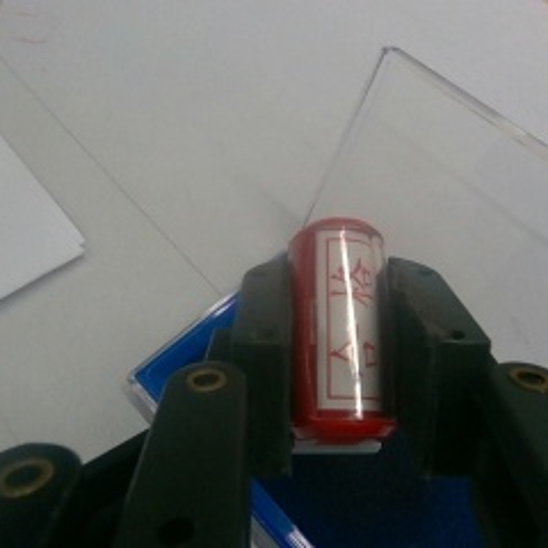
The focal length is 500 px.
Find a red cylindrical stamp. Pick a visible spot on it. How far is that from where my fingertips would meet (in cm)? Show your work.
Where the fingertips would meet: pixel (332, 311), depth ≈ 11.2 cm
Red cylindrical stamp: pixel (336, 252), depth ≈ 10.2 cm
Ahead = object depth - fingertip depth = 10.2 - 11.2 = -1.0 cm
Right of the fingertips ≈ 0.0 cm
Down from the fingertips ≈ -1.3 cm
Distance = √(ahead² + right² + down²) = √((-1.0)² + 0.0² + (-1.3)²) = 1.6 cm
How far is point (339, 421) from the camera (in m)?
0.088
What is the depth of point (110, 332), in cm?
19.7
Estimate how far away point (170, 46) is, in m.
0.284
